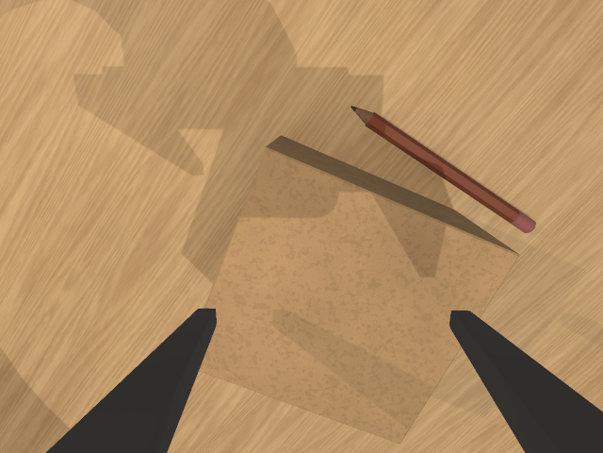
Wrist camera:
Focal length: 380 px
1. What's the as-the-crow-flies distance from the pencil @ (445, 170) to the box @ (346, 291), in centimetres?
~10.4 cm
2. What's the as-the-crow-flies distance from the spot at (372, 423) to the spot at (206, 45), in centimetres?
~21.9 cm
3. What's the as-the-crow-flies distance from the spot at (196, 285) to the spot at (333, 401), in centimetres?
~12.1 cm
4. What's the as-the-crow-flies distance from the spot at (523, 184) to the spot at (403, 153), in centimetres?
~7.6 cm
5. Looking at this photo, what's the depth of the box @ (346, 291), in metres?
~0.168 m
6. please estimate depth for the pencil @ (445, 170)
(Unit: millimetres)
~221 mm
